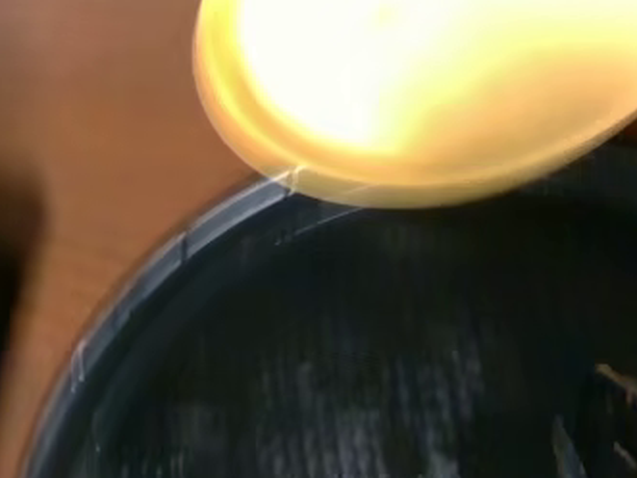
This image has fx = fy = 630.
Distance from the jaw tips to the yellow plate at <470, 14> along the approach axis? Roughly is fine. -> 18 centimetres from the fingertips.
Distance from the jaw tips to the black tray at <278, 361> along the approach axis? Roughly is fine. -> 12 centimetres from the fingertips.
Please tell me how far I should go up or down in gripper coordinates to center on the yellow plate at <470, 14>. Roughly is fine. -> The gripper should go 4 centimetres up.
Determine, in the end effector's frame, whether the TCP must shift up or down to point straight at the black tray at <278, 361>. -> You'd move down.
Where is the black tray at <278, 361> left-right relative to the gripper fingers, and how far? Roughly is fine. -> My estimate is 1 centimetre right.
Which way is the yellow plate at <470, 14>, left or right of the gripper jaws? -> Right, I think.
